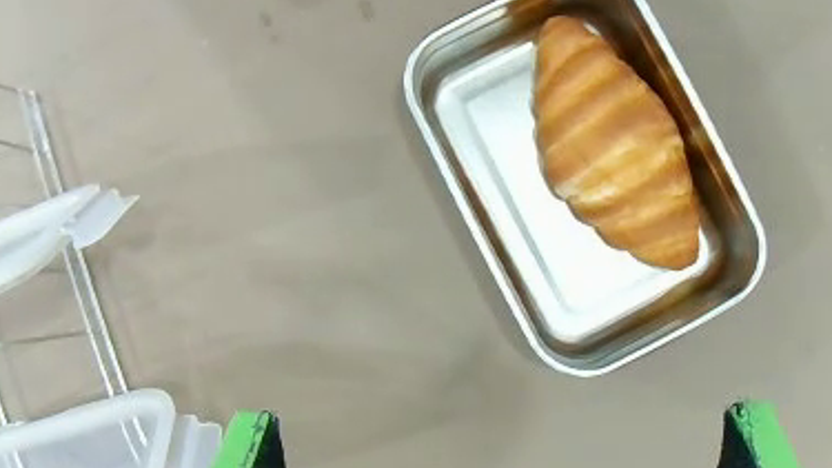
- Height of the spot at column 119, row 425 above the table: 4.0cm.
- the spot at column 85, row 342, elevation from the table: 0.0cm.
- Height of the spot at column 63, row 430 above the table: 4.5cm.
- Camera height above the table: 43.2cm.
